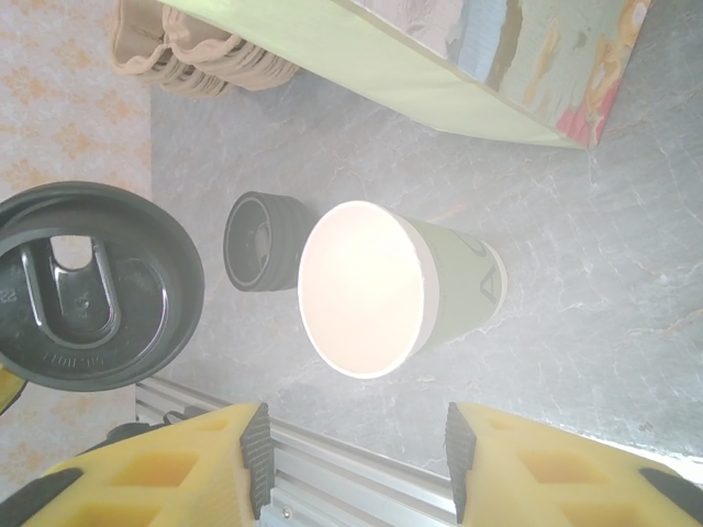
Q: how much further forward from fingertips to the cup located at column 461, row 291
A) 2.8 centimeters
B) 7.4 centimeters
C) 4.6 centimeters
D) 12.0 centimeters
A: D
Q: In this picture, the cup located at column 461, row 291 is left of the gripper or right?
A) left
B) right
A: B
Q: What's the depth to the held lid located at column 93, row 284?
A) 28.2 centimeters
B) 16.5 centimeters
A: B
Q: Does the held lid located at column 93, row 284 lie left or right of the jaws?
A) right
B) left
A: B
